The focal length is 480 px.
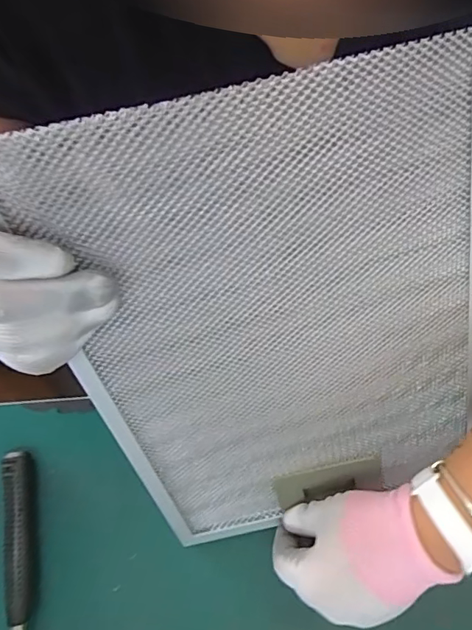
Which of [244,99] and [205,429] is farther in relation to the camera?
[205,429]

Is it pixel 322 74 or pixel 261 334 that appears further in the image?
pixel 261 334

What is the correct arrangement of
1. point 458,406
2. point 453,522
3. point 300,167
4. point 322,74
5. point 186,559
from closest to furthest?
point 322,74
point 300,167
point 453,522
point 458,406
point 186,559

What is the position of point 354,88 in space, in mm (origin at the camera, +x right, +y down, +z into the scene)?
(56, -106, 212)

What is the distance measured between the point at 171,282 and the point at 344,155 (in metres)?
0.116

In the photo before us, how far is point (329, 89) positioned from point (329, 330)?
0.475 feet

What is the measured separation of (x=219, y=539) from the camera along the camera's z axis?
1.382ft

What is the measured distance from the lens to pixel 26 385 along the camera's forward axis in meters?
1.112

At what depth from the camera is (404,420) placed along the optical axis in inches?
13.66

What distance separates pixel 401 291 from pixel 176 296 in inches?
5.30

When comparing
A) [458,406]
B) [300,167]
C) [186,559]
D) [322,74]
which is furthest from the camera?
[186,559]

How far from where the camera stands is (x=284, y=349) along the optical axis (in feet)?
1.014

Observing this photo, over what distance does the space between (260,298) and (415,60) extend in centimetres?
14.8

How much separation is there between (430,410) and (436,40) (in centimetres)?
24.6

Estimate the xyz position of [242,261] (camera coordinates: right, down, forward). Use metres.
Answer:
(0.005, -0.030, 0.265)

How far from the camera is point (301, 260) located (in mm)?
265

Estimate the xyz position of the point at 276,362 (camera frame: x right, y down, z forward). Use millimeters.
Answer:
(29, 31, 316)

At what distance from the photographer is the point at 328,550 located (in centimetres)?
32.4

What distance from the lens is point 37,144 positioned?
22.1cm

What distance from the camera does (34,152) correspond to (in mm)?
223

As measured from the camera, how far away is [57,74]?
0.257 m

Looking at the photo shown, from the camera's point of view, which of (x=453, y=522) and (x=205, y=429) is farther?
(x=205, y=429)

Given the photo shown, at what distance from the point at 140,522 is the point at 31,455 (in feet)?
0.366
